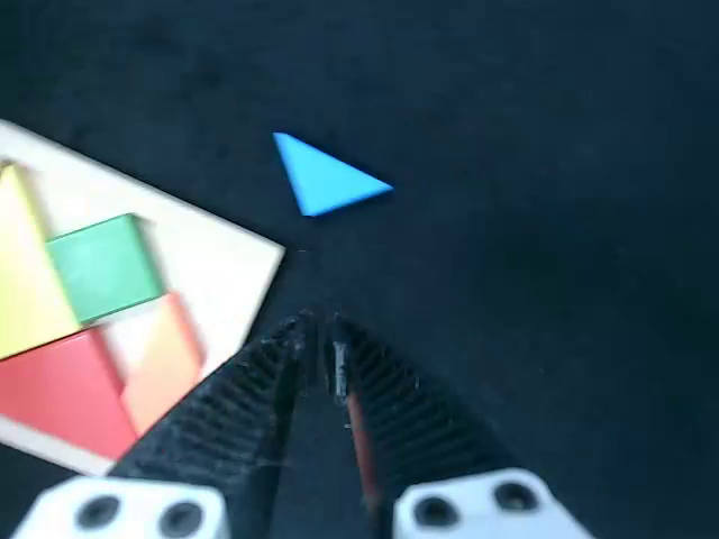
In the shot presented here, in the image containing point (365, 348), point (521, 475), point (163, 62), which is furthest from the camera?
point (163, 62)

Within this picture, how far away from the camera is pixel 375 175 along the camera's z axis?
208mm

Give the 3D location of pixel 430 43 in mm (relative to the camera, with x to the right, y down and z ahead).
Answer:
(31, -86, 201)

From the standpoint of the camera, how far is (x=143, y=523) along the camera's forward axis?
0.071m

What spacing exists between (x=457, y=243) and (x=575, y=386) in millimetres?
84

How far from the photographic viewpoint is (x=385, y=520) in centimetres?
7.9

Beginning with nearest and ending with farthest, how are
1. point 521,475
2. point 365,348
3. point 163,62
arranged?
1. point 521,475
2. point 365,348
3. point 163,62

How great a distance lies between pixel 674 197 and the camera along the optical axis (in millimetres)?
215

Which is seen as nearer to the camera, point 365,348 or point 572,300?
point 365,348

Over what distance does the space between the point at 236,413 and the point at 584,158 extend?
0.588ft

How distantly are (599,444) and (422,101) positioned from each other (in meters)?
0.170

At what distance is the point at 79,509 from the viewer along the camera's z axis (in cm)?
7.3

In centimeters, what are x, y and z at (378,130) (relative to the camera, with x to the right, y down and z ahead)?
(1.0, -5.3, 20.5)

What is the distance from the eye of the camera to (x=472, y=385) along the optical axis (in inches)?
8.81

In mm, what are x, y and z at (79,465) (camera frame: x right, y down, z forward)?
(-116, 86, 217)

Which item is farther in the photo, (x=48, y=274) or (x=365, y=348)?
(x=48, y=274)

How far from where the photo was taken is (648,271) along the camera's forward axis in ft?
0.721

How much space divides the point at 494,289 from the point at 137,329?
0.492 feet

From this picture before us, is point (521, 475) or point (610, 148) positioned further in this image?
point (610, 148)

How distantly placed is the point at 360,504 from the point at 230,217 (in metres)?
0.139

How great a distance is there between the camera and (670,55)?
0.206 m

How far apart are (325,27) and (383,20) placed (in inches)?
0.90

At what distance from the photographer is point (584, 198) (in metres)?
0.214
